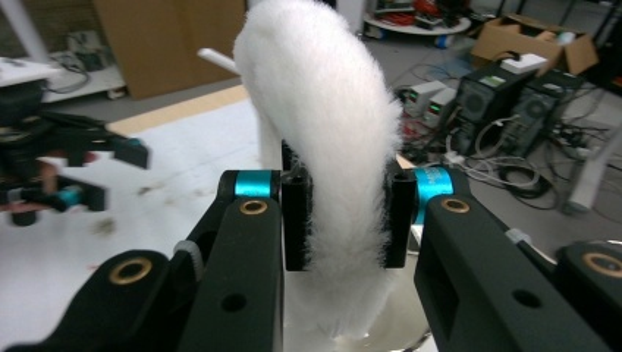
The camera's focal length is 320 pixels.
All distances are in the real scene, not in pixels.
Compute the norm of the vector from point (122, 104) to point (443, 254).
207.2 cm
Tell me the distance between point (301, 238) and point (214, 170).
38.6 cm
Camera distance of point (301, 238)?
9.4 cm
